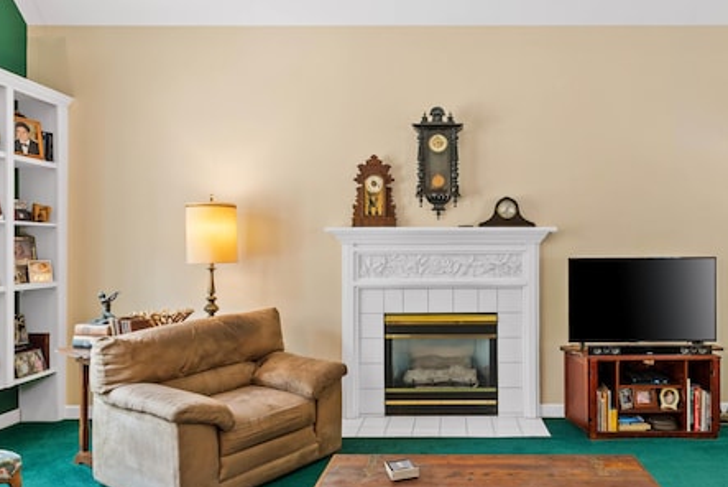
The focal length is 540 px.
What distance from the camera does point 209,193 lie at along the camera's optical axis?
4324 mm

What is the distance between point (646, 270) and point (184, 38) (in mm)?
3864

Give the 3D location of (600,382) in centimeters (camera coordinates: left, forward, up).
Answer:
(-171, 371, -100)

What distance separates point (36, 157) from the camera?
13.5ft

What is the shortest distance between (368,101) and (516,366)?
233 centimetres

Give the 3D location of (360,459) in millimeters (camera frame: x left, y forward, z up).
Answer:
(6, 2356, -941)

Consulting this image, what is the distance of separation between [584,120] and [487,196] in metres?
0.95

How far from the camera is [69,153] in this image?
441cm

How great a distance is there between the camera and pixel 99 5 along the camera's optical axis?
4253 millimetres

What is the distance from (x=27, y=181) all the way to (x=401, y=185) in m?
2.79

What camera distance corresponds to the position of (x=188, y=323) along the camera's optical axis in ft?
11.1

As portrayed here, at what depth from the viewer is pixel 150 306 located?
4.38 m

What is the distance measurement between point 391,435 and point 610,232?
2.22 metres

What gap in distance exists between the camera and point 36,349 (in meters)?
4.22

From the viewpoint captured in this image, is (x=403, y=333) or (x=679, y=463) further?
(x=403, y=333)

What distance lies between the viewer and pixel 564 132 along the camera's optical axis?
400 centimetres

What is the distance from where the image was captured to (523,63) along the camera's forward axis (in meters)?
4.03

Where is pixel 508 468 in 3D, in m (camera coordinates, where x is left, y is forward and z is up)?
(-0.61, 2.19, -0.93)

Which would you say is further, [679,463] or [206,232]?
[206,232]

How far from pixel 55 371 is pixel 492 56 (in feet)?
13.3
